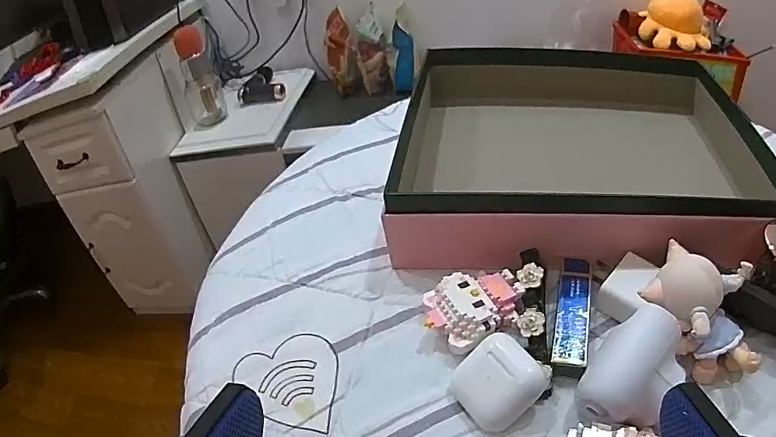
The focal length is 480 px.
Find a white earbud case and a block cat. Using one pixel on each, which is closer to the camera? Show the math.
White earbud case: at (498, 381), depth ≈ 23.0 cm
Block cat: at (473, 305), depth ≈ 26.6 cm
Compare the depths: 23.0 < 26.6
Closer to the camera: white earbud case
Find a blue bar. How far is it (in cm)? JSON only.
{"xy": [572, 317], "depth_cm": 26.9}
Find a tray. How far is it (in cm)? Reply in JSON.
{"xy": [594, 206], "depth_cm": 27.6}
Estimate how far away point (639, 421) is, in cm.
21.1
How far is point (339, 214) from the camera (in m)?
0.359
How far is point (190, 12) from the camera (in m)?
1.049
